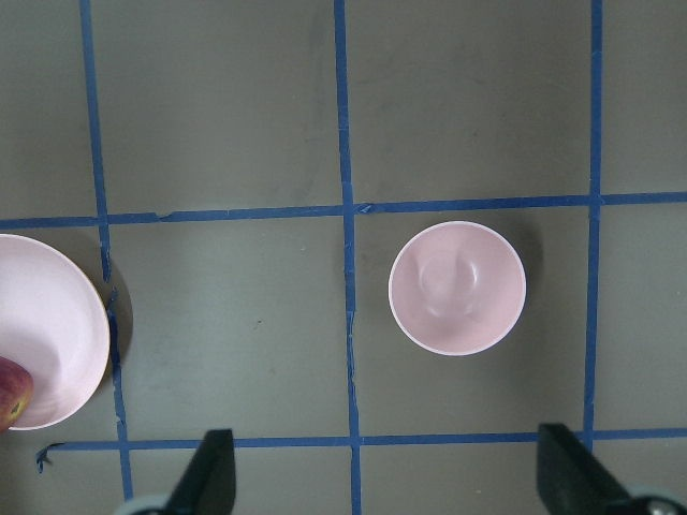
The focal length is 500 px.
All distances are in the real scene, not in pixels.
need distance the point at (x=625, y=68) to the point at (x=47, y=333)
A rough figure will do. Roughly 61 cm
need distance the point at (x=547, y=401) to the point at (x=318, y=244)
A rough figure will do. Roughly 28 cm
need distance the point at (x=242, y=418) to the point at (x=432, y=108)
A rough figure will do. Roughly 36 cm
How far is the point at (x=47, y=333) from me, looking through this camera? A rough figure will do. Roughly 50 cm
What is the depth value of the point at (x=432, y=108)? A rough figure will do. Roughly 47 cm
